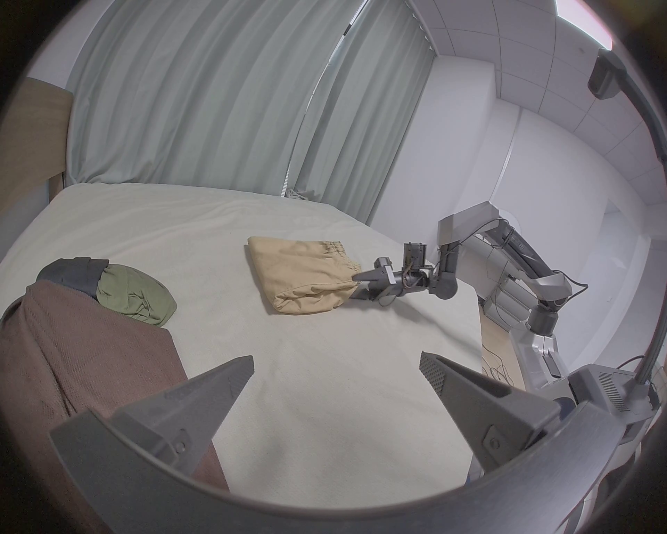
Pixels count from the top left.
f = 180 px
* **pixel (383, 220) distance from lens (meters):** 2.24
* **depth to pixel (403, 418) (meters):** 0.20
* **pixel (459, 309) to pixel (480, 154) dist (meters):** 2.63
* **dist pixel (357, 156) to pixel (378, 213) (meters):** 0.82
* **camera-to-pixel (357, 156) distance (meters):** 1.64
* **pixel (378, 213) observed depth (meters):** 2.25
* **pixel (459, 309) camera range (meters):** 0.60
